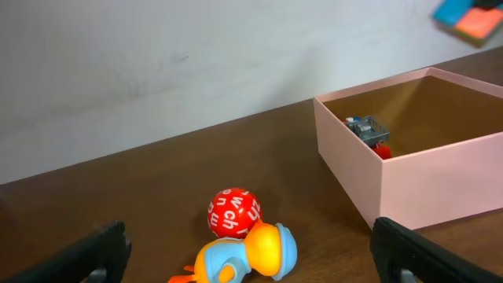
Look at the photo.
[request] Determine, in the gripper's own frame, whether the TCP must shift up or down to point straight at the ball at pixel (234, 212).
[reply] down
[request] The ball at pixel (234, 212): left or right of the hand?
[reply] left
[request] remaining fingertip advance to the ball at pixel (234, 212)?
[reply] roughly 0.152 m
